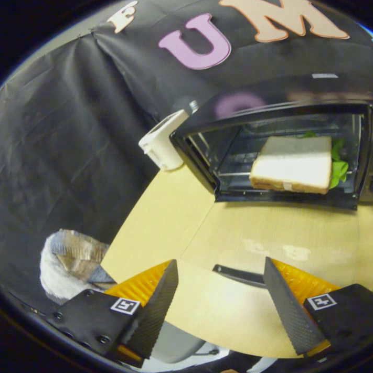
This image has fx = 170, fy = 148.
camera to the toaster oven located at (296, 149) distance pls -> 211 mm
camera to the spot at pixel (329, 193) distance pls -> 197 mm
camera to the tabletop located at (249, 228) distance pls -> 278 mm
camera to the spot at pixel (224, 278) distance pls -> 237 mm
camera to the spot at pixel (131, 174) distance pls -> 813 mm
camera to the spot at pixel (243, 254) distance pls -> 249 mm
